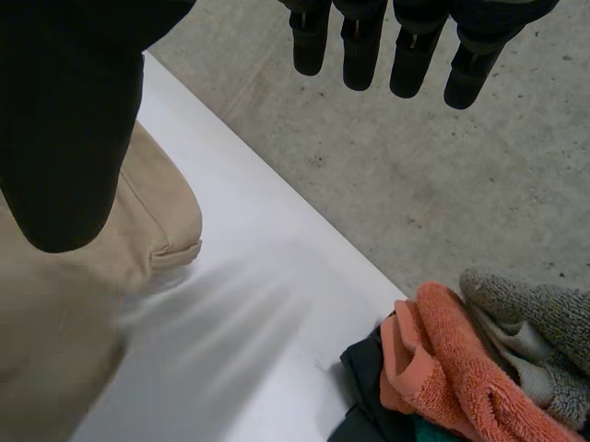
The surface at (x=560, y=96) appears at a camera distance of 55.3 centimeters.
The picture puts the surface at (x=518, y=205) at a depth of 59.5 centimeters.
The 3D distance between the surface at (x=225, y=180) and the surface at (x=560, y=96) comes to 52.6 centimeters.
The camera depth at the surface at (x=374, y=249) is 68.2 centimeters.
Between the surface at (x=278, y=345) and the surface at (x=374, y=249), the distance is 41.5 centimeters.
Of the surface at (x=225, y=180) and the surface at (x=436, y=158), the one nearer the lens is the surface at (x=225, y=180).
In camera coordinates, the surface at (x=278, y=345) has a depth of 30.6 centimeters.
